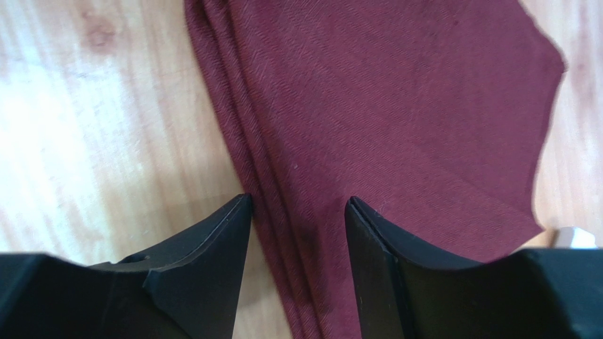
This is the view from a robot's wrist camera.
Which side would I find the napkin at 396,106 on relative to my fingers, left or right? right
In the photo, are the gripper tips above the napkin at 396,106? no
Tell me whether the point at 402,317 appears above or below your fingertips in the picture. below
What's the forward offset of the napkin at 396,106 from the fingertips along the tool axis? about 7.4 centimetres
